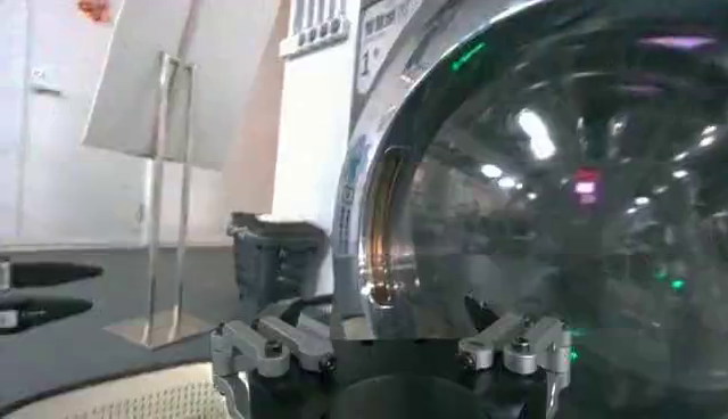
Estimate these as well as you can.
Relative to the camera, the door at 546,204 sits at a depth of 427 millimetres.
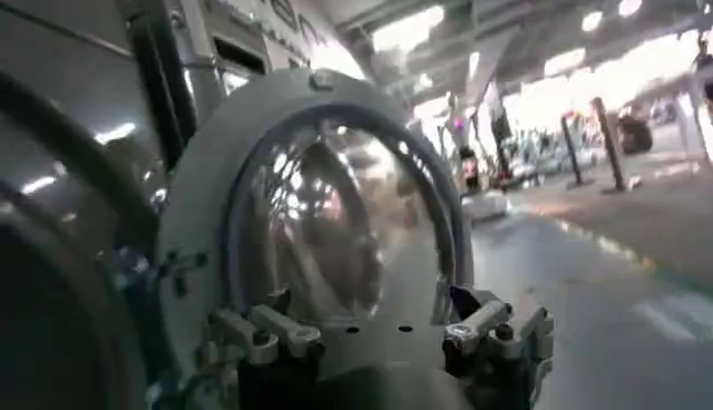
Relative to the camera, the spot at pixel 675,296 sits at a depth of 1364 millimetres.
